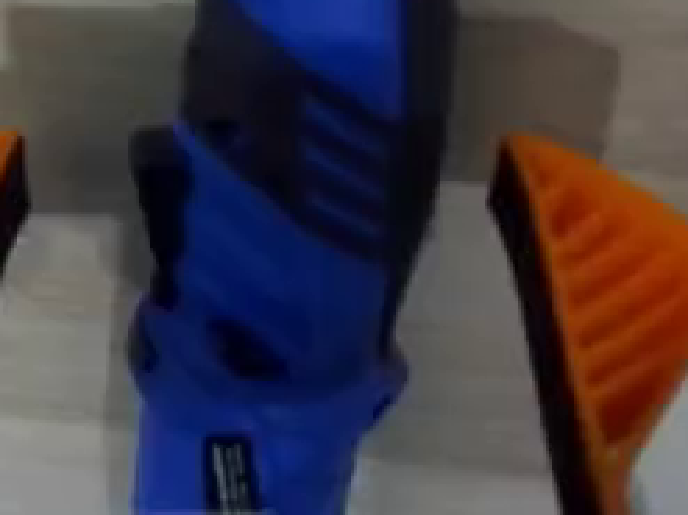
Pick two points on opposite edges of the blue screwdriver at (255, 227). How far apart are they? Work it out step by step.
Physical span ≈ 5.1 cm
Endpoints: (144, 212), (417, 250)
Apparent span = sqrt((417 - 144)^2 + (250 - 212)^2) = 276 px
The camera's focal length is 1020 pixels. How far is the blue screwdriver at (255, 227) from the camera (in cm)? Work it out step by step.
Depth = focal length * physical span / apparent span = 1020 * 5.1 / 276 = 18.8 cm
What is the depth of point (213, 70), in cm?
17.4
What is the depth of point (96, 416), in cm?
24.9
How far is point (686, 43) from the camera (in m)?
0.20
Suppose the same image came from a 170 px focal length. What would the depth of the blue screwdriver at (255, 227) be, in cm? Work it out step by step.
Depth = focal length * physical span / apparent span = 170 * 5.1 / 276 = 3.1 cm
